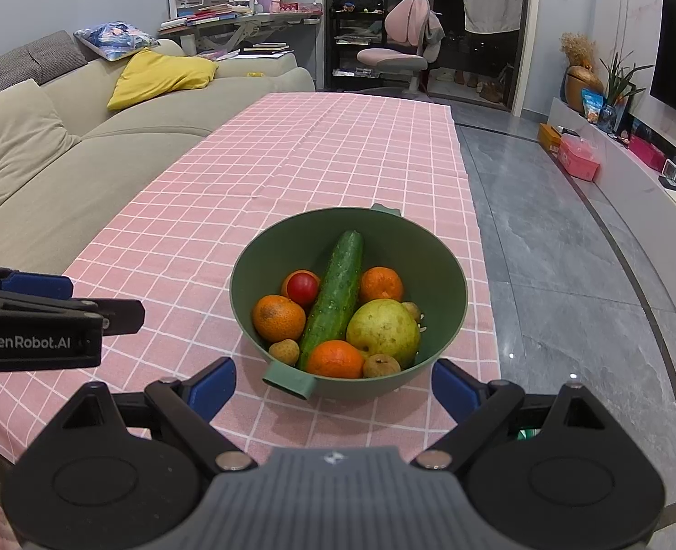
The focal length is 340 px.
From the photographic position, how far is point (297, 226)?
0.336 metres

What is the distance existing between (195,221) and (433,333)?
14.38 inches

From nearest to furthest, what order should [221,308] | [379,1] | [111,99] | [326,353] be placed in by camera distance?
[326,353]
[221,308]
[111,99]
[379,1]

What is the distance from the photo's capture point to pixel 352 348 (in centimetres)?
25.3

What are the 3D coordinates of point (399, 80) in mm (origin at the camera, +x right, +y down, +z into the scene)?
(479, -1504, 2308)

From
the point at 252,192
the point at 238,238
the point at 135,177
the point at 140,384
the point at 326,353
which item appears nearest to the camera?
the point at 326,353

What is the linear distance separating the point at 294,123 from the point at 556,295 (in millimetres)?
915

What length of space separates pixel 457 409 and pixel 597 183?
6.951 ft

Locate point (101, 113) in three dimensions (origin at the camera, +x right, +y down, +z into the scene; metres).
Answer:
(-0.936, -0.646, 1.004)

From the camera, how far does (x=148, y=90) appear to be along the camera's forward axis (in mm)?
1057

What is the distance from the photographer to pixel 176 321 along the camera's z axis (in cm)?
33.3

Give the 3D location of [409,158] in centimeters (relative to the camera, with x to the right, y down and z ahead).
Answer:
(13.9, -22.6, 62.8)

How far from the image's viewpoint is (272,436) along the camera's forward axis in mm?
251

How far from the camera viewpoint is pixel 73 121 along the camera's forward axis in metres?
0.884

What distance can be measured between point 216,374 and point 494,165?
181.8 centimetres

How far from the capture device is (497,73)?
9.483ft

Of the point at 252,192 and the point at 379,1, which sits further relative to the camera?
the point at 379,1

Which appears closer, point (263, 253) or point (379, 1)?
point (263, 253)

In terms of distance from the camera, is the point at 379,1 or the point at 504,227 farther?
the point at 379,1

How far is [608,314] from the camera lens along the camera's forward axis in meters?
0.847

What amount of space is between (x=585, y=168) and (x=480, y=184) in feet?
2.577

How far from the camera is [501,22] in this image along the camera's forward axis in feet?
7.325

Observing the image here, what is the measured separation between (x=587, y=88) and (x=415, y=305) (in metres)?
2.383
